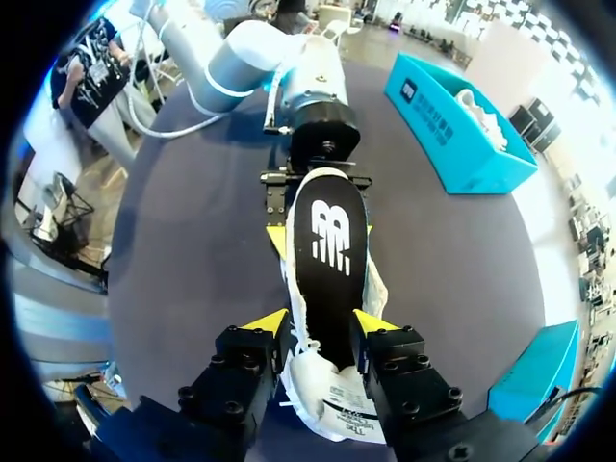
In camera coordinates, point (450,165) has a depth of 309 mm.
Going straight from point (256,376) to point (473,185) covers 427 mm.
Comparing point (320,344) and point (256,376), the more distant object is point (320,344).
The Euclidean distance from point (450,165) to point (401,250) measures 204 mm.
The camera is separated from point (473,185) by 302 mm.
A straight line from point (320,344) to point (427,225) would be 256 mm long.
